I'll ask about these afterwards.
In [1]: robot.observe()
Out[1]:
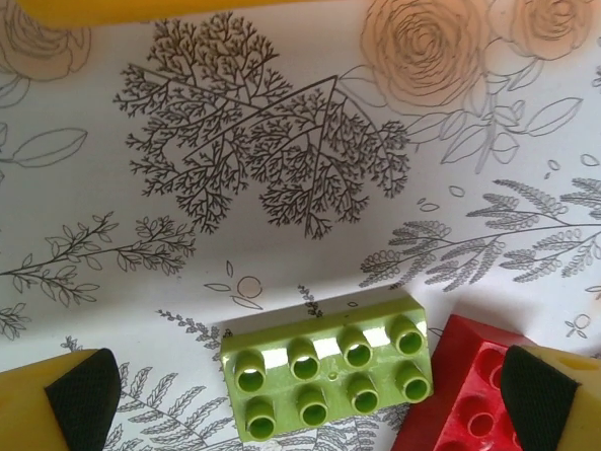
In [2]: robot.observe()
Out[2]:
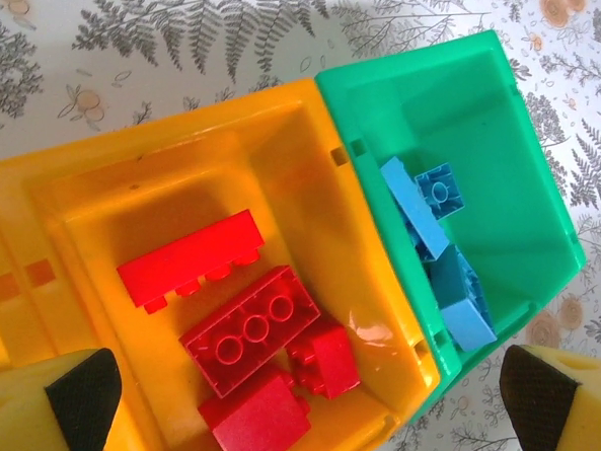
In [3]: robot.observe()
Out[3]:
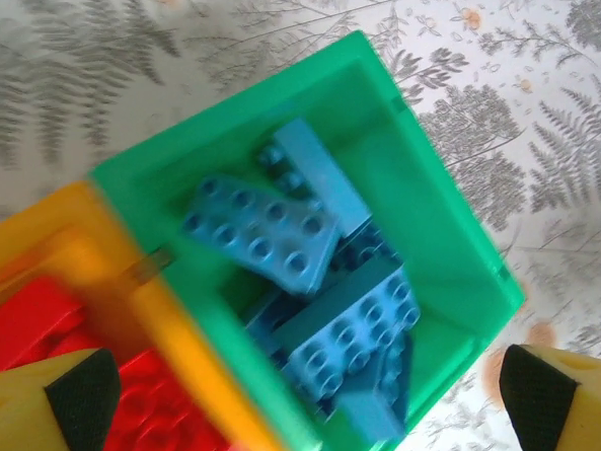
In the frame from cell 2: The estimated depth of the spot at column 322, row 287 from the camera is 0.206 meters.
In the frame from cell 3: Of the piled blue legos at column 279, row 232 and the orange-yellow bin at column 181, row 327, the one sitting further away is the piled blue legos.
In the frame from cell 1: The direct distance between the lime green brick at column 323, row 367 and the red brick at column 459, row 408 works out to 0.044 meters.
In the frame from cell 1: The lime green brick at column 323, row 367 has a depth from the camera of 0.120 meters.
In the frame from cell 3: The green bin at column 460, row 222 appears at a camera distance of 0.170 meters.
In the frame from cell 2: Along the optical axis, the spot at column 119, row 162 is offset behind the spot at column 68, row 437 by 0.051 meters.
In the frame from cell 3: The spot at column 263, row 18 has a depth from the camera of 0.231 meters.
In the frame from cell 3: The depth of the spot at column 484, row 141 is 0.283 meters.
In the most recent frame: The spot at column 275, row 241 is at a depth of 0.171 meters.
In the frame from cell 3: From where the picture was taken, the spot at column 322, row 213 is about 0.170 meters away.
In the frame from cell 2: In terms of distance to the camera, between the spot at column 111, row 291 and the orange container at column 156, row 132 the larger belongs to the spot at column 111, row 291.
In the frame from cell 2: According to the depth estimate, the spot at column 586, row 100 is 0.375 meters from the camera.
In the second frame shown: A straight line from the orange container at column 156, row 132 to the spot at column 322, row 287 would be 0.114 meters long.
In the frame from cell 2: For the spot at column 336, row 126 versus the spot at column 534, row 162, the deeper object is the spot at column 534, row 162.
